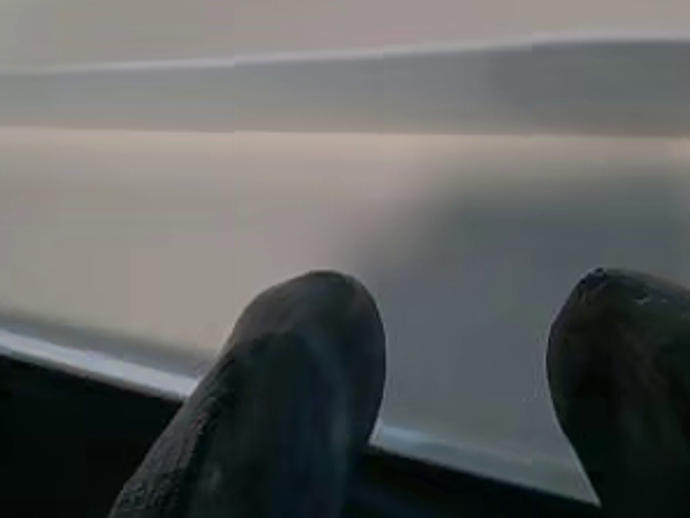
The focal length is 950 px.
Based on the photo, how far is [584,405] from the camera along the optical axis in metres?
0.09

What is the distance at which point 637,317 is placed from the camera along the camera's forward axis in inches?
3.23

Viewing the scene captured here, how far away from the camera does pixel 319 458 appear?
7.3cm

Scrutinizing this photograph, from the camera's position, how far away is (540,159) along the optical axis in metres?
0.14

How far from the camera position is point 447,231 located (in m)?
0.15

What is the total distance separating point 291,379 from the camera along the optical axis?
0.253ft

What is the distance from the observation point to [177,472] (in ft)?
0.23
